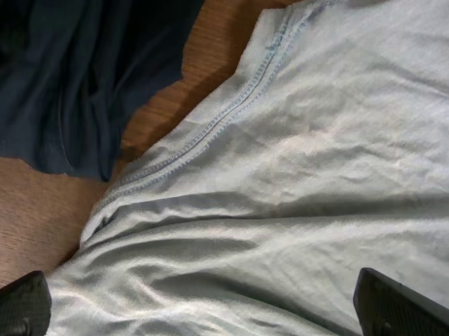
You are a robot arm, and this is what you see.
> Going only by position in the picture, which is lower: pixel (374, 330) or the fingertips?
Pixel (374, 330) is lower in the picture.
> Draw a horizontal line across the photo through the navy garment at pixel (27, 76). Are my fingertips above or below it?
In the photo, the fingertips are below the navy garment at pixel (27, 76).
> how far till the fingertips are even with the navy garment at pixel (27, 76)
Roughly 0.078 m ahead of the tips.
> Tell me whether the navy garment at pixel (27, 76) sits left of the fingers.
yes
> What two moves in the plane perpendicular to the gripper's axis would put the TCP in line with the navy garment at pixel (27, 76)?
Move the gripper 0.080 m to the left and 0.050 m up.
